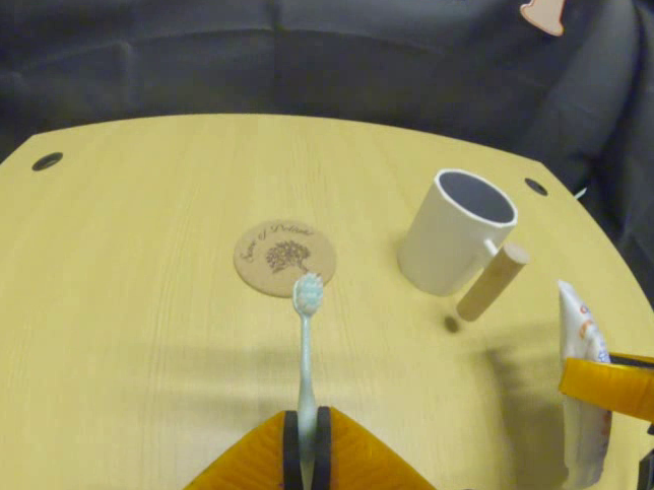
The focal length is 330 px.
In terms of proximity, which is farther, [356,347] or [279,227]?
[279,227]

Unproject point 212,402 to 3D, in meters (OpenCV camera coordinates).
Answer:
(-0.088, 0.137, 0.212)

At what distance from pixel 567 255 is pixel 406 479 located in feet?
1.773

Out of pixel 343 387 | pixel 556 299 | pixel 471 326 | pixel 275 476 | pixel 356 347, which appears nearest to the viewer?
pixel 275 476

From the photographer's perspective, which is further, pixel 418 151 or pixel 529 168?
pixel 529 168

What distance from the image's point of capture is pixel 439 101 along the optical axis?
682mm

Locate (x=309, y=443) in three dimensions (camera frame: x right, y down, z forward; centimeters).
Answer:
(-0.6, 9.0, 10.8)

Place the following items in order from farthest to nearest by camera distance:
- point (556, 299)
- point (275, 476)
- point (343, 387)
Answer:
point (556, 299)
point (343, 387)
point (275, 476)

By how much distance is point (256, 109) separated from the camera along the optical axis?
2.262 ft

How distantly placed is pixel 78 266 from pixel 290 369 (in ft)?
0.864

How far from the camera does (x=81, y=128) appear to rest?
54.0 cm

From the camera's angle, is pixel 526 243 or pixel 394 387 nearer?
pixel 394 387

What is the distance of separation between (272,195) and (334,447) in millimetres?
368

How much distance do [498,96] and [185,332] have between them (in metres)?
0.851

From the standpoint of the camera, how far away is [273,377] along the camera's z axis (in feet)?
0.782

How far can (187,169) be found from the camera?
1.441ft

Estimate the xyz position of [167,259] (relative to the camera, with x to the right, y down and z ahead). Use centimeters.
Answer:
(-16.7, 1.4, 31.1)

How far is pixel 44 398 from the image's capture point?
6.62 inches

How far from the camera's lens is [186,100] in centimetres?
64.6

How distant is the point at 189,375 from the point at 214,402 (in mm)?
33

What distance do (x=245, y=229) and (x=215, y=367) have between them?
18.4 cm

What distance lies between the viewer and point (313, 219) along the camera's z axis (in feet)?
1.294

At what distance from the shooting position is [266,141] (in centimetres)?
53.7
